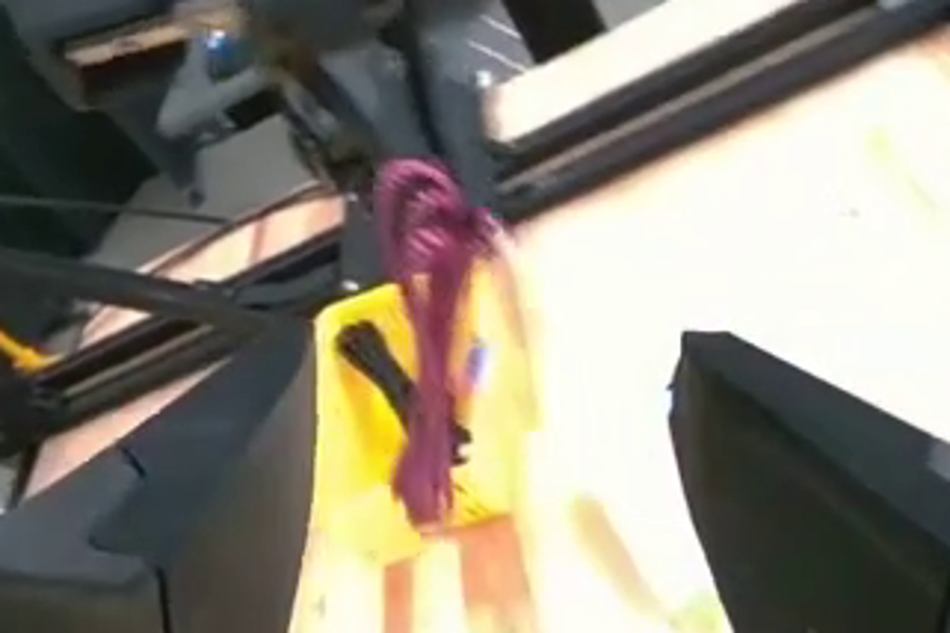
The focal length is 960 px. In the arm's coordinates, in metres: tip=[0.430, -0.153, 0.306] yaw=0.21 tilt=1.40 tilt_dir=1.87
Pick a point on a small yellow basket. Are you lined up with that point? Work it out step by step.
Small yellow basket: pixel (359, 516)
Where the gripper would land if lowered straight down: below the image
Error right in the image ≈ -0.192 m
Error up in the image ≈ 0.247 m
Image right, in the arm's axes = (cos(yaw), sin(yaw)) = (cos(0.21), sin(0.21)) = (0.978, 0.208)
Image up, in the arm's axes = (-sin(yaw), cos(yaw)) = (-0.208, 0.978)
Move = error right · image right + error up · image up = -0.192 · (0.978, 0.208) + 0.247 · (-0.208, 0.978) = (-0.239, 0.202) m
Target = tip + move = (0.430, -0.153) + (-0.239, 0.202) = (0.191, 0.049) m
Length of the move = √((-0.239)² + 0.202²) = 0.313 m
Lined up (within 0.02 m)? 0.313 ≥ 0.02, so no
